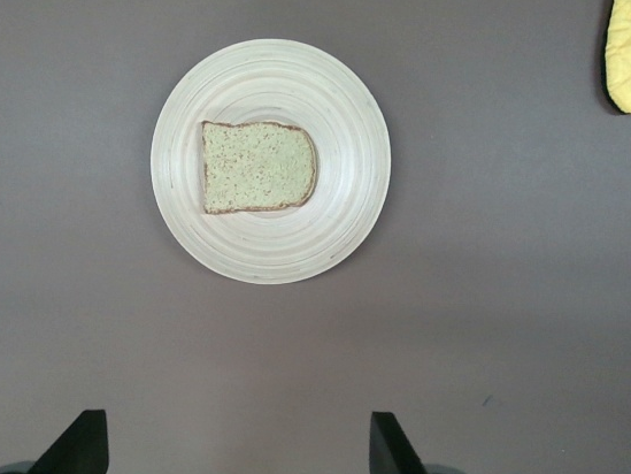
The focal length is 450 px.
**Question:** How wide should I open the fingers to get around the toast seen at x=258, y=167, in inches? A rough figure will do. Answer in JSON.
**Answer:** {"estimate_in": 6}

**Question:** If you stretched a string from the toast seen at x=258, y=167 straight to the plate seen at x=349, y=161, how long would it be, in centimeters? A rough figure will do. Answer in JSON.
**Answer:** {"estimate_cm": 12}

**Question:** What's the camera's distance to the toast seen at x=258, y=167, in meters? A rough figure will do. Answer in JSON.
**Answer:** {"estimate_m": 0.57}

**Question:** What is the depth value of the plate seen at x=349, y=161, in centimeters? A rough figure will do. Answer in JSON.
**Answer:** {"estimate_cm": 57}

